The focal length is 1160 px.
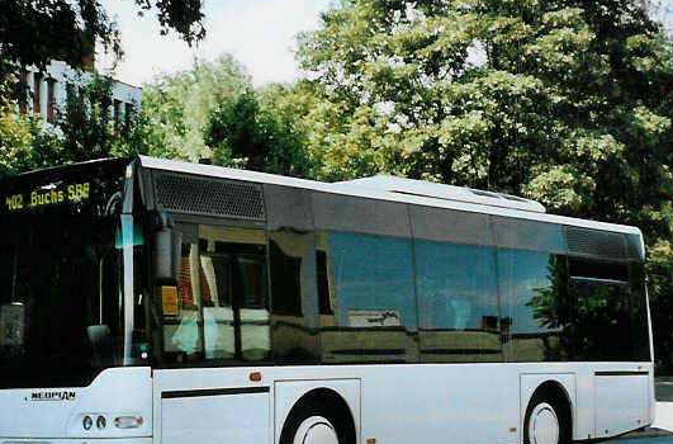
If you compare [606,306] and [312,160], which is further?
[312,160]

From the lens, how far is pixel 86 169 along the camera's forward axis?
9.85 meters

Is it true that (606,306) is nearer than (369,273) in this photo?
No

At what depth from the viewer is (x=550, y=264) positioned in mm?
14313

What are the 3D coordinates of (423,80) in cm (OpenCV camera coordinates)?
(201, -325, 2688)

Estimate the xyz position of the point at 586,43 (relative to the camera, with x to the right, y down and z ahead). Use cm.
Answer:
(551, -392, 2587)

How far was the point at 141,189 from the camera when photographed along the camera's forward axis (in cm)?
956

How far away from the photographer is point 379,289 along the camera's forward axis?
11.6m

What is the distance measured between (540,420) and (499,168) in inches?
532

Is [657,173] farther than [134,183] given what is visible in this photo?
Yes

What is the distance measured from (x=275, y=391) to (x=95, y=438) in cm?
179

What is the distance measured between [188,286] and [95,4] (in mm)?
6062

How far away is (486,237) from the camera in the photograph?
13.3 meters

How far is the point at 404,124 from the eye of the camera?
88.5 ft

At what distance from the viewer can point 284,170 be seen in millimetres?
29583

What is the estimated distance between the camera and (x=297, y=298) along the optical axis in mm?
10739

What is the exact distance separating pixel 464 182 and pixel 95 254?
58.3ft

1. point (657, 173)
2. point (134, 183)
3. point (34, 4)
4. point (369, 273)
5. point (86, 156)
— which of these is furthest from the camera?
point (657, 173)

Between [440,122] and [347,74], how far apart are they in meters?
2.91

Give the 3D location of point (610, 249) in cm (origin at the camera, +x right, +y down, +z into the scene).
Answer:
(366, 37, 1554)

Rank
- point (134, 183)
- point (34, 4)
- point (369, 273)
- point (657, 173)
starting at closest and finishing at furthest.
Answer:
point (134, 183)
point (369, 273)
point (34, 4)
point (657, 173)

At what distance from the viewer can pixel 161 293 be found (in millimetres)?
9448

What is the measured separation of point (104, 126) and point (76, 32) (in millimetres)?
7562
